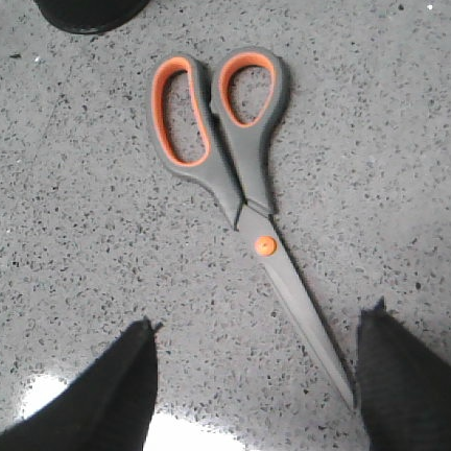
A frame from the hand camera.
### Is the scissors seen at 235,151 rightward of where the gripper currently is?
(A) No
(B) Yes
A

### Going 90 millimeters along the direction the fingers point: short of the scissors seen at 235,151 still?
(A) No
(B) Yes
B

